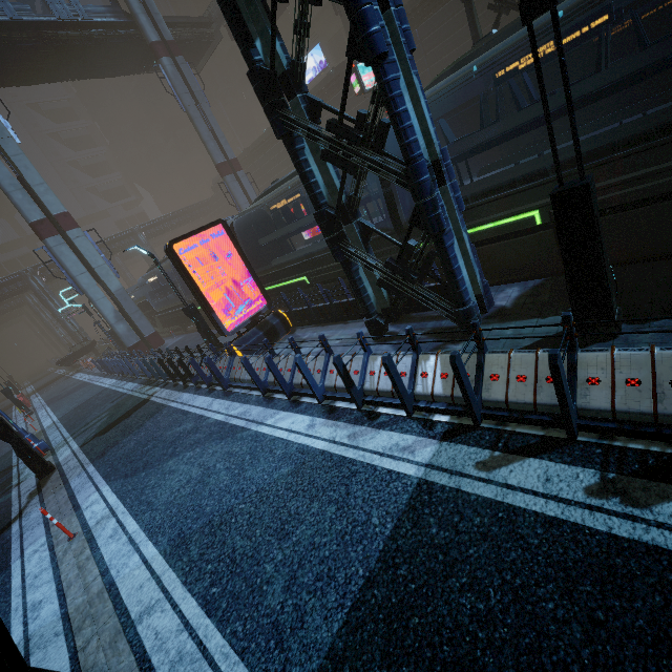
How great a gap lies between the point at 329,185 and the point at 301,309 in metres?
5.47

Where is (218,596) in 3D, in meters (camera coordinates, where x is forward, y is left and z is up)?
(4.56, 1.59, -3.54)

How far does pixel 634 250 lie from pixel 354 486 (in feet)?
24.7

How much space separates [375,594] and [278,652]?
1203 mm

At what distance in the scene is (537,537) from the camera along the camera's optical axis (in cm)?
349

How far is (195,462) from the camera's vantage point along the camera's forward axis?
7953 millimetres

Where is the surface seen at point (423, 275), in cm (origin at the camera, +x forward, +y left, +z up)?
(846, -221, 152)

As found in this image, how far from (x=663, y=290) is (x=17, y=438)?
17.7m

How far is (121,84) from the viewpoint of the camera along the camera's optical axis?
74062 millimetres

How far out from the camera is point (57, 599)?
604 cm

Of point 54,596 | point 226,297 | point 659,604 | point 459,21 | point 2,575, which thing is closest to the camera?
point 659,604

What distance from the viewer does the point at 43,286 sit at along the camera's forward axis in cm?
4044

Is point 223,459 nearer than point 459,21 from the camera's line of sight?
Yes

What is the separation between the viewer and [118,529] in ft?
23.0

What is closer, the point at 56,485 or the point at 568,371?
the point at 568,371

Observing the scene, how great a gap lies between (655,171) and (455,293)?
4021mm

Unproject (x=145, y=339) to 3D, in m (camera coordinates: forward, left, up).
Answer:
(23.67, 13.43, -0.26)

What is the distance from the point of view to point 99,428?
13.8m

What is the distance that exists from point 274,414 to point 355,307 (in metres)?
4.58

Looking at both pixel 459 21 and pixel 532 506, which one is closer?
pixel 532 506

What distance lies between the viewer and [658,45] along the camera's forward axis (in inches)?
215

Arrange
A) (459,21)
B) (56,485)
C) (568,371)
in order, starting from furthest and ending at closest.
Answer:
(459,21) → (56,485) → (568,371)

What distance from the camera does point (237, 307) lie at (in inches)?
721
